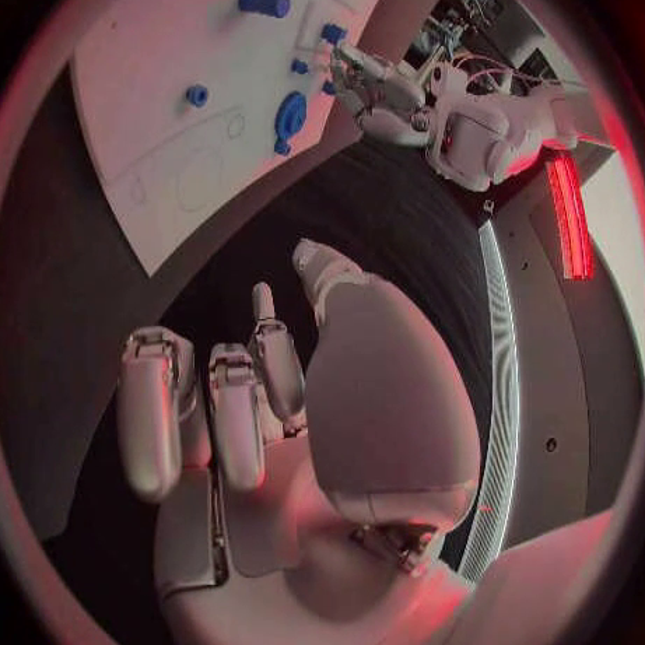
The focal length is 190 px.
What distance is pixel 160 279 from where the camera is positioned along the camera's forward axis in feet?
0.600

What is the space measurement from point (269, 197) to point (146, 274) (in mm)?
260

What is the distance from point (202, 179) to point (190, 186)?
0.050 feet

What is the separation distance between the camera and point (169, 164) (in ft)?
0.359

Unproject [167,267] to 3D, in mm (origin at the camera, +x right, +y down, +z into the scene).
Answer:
(-198, -57, 187)

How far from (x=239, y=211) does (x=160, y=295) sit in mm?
167

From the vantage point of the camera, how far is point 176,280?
219 mm

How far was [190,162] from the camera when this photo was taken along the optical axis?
130 millimetres

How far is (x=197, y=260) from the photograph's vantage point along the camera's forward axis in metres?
0.244

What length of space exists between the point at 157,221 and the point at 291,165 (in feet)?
0.955

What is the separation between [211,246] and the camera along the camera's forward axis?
0.260m

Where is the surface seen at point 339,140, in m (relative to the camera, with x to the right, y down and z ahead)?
(0.054, -0.431, 0.459)

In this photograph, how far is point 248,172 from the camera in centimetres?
22.4

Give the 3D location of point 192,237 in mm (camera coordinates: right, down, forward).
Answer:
(-173, -93, 206)

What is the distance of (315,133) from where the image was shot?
1.016 feet

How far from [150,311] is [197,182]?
0.150 meters

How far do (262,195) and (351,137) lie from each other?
1.455 ft

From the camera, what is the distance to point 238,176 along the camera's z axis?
21.0 centimetres
